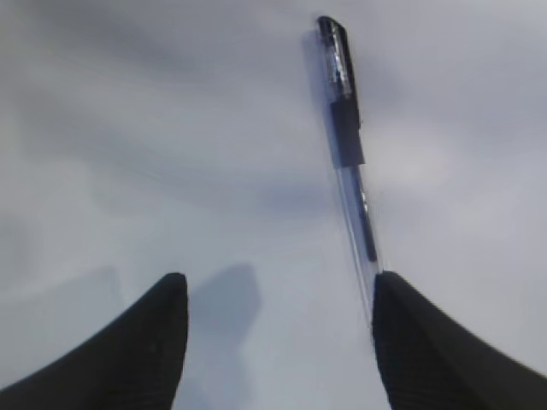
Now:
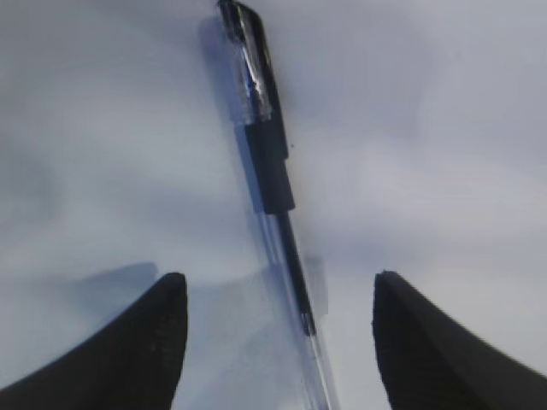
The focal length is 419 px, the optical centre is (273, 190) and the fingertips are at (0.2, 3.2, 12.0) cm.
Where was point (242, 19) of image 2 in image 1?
[334, 29]
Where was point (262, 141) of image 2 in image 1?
[344, 113]
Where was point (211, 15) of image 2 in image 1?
[312, 28]
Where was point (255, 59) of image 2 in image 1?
[341, 56]
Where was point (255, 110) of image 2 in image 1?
[339, 91]
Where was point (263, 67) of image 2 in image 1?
[347, 62]
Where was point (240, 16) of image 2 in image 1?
[332, 28]
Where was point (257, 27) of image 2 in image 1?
[343, 36]
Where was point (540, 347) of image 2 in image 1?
out of view
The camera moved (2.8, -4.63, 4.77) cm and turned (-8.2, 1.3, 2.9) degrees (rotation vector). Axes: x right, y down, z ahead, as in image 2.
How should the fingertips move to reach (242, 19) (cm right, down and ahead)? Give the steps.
Same point in image 1: (334, 29)
Lens distortion: small
Without the rotation = (334, 29) rotated by (8.2, -1.3, -2.9) degrees = (318, -47)
Disparity in x = 318 − 242 = 76 px
Pixels from centre = 318 − 273 = 45 px
Depth = (focal length × move right − pixels from centre × move ahead) / disparity = (419 × 2.8 − 45 × 4.77) / 76 = (1173.2 − 214.65) / 76 = 958.55 / 76 = 12.6 cm
Right of the camera = (x − centre x) × depth / focal length = (242 − 273) × 12.6 / 419 = -0.9 cm
Down from the camera = (y − centre y) × depth / focal length = (19 − 190) × 12.6 / 419 = -5.1 cm
Offset = (right, down, depth) − fingertips = (-0.9, -5.1, 12.6) − (0.2, 3.2, 12.0) = (-1.1, -8.3, 0.6) cm
If I closed now, would that point be between the fingertips? no
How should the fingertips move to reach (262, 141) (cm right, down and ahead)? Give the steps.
Same point in image 1: (344, 113)
Lens distortion: small
Without the rotation = (344, 113) rotated by (8.2, -1.3, -2.9) degrees = (331, 46)
Disparity in y = 46 − 141 = -95 px
Pixels from centre = 46 − 190 = -144 px
Depth = (focal length × move down − pixels from centre × move ahead) / disparity = (419 × (-4.63) − (-144) × 4.77) / (-95) = (-1939.97 − (-686.88)) / (-95) = -1253.09 / (-95) = 13.2 cm
Right of the camera = (x − centre x) × depth / focal length = (262 − 273) × 13.2 / 419 = -0.3 cm
Down from the camera = (y − centre y) × depth / focal length = (141 − 190) × 13.2 / 419 = -1.5 cm
Offset = (right, down, depth) − fingertips = (-0.3, -1.5, 13.2) − (0.2, 3.2, 12.0) = (-0.5, -4.7, 1.2) cm
If I closed now, would that point be between the fingertips? no
